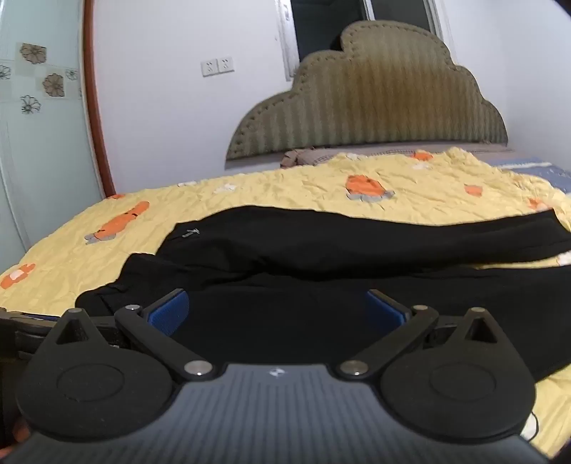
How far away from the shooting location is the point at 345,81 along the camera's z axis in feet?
4.197

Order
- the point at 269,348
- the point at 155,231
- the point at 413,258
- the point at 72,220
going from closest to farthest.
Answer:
the point at 269,348 < the point at 413,258 < the point at 155,231 < the point at 72,220

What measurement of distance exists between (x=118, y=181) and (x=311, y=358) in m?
1.619

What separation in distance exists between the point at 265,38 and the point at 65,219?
4.640 ft

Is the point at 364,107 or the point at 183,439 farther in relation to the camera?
the point at 364,107

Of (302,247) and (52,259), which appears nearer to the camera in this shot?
(302,247)

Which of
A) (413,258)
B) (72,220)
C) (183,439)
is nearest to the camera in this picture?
(183,439)

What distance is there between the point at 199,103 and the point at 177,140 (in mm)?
240

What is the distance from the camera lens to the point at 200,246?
35.0cm

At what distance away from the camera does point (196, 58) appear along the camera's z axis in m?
1.199

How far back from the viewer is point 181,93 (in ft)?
4.141

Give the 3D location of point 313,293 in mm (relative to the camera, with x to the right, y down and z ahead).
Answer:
(35, 63, 260)

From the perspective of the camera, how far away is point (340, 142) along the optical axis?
141.3 cm

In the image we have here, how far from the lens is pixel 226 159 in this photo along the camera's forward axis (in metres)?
1.422

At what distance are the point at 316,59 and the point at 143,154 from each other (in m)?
1.110

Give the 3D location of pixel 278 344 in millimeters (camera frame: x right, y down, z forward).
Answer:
(1, 94, 204)

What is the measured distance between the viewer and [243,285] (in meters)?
0.291

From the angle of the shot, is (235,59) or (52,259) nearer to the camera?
(52,259)

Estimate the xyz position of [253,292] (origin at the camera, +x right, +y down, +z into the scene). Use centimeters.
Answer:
(-2.5, 6.3, 26.2)

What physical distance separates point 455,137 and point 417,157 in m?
1.005

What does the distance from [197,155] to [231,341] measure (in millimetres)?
1361

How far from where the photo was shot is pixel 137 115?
1.267 metres

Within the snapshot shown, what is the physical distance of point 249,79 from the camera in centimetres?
128.1
